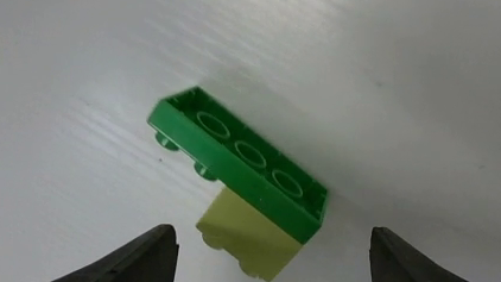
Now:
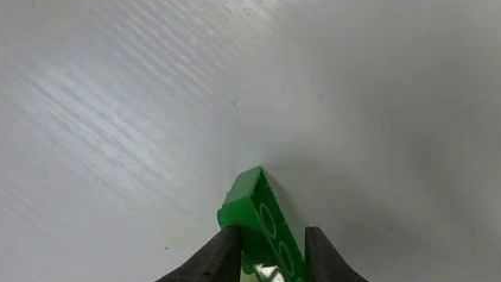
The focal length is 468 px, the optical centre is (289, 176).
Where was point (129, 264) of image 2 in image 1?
[129, 185]
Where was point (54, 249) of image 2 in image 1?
[59, 184]
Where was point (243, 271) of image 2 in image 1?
moved
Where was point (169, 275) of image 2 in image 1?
on the gripper
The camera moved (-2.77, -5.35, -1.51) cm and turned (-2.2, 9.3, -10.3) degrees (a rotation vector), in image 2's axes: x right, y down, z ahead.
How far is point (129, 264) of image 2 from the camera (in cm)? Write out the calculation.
Match in image 1: (129, 185)
Lens distortion: small
Without the rotation = (129, 185) rotated by (2.2, -9.3, 10.3) degrees = (41, 129)
Parallax in y = 129 − 264 = -135 px
Pixels from centre = 129 − 176 = -47 px
Depth = (focal length × move down − pixels from centre × move ahead) / parallax = (468 × (-5.35) − (-47) × (-1.51)) / (-135) = (-2503.8 − 70.97) / (-135) = -2574.77 / (-135) = 19.1 cm
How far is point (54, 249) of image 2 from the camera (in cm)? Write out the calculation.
Match in image 1: (59, 184)
Lens distortion: small
Without the rotation = (59, 184) rotated by (2.2, -9.3, 10.3) degrees = (-40, 113)
Parallax in y = 113 − 249 = -136 px
Pixels from centre = 113 − 176 = -63 px
Depth = (focal length × move down − pixels from centre × move ahead) / parallax = (468 × (-5.35) − (-63) × (-1.51)) / (-136) = (-2503.8 − 95.13) / (-136) = -2598.93 / (-136) = 19.1 cm
